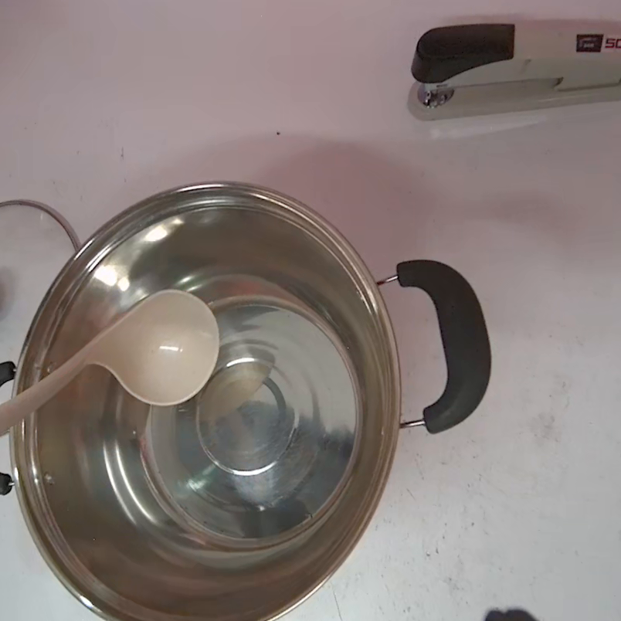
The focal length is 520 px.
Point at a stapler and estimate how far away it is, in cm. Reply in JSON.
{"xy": [480, 67], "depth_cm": 37.1}
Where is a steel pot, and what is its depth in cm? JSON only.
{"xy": [201, 508], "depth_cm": 41.7}
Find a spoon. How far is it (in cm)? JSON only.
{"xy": [155, 347], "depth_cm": 38.1}
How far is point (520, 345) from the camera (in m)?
0.363
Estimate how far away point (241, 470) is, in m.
0.416
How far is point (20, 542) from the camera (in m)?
0.486
